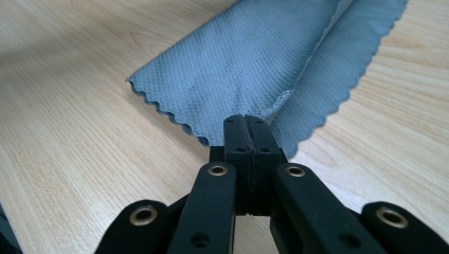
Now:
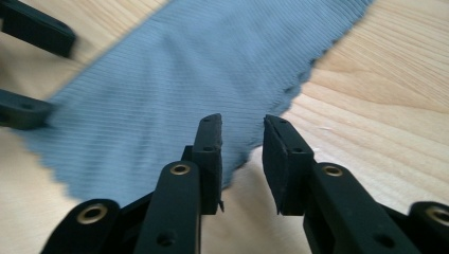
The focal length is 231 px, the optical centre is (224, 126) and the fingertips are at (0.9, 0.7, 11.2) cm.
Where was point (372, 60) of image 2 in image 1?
[433, 39]
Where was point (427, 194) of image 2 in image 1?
out of view
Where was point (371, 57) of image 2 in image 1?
[431, 36]
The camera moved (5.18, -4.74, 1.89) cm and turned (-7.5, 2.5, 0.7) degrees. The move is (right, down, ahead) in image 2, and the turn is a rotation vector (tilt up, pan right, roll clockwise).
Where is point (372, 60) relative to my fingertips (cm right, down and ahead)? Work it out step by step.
Same point in image 1: (433, 39)
Lens distortion: small
Without the rotation = (433, 39) rotated by (7.5, -2.5, -0.7) degrees = (426, 4)
Disparity in y = 4 − 60 = -56 px
Pixels from centre = 4 − 126 = -122 px
Depth = (focal length × move down − pixels from centre × move ahead) / disparity = (231 × (-4.74) − (-122) × 1.89) / (-56) = (-1094.94 − (-230.58)) / (-56) = -864.36 / (-56) = 15.4 cm
Right of the camera = (x − centre x) × depth / focal length = (372 − 224) × 15.4 / 231 = 9.9 cm
Down from the camera = (y − centre y) × depth / focal length = (60 − 126) × 15.4 / 231 = -4.4 cm
From the fingertips = (right, down, depth) − fingertips = (9.9, -4.4, 15.4) − (0.9, 0.7, 11.2) = (9.0, -5.1, 4.2) cm
Between the fingers? no
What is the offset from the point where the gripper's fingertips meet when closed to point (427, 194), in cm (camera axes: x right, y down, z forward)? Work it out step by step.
Same point in image 1: out of view, so can't triangulate
Depth by eye ≈ 11.1 cm
Right of the camera = (x − centre x) × depth / focal length = (427 − 224) × 11.1 / 231 = 9.8 cm
Down from the camera = (y − centre y) × depth / focal length = (194 − 126) × 11.1 / 231 = 3.3 cm
From the fingertips = (right, down, depth) − fingertips = (9.8, 3.3, 11.1) − (0.9, 0.7, 11.2) = (8.9, 2.6, -0.1) cm
Between the fingers? no
